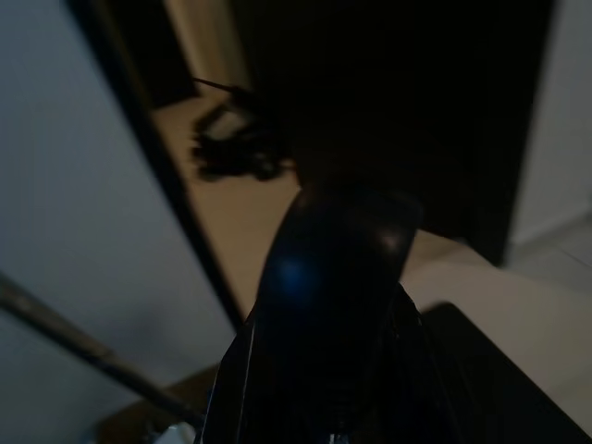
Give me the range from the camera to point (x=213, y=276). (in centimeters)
Roughly 86.3 cm.
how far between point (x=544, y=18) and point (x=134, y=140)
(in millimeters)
895 mm
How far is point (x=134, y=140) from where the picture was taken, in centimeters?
66.3 cm from the camera.
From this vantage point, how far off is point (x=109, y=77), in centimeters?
59.9 cm or so.
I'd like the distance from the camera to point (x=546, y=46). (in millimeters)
837 mm.
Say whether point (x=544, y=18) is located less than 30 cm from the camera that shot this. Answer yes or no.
no
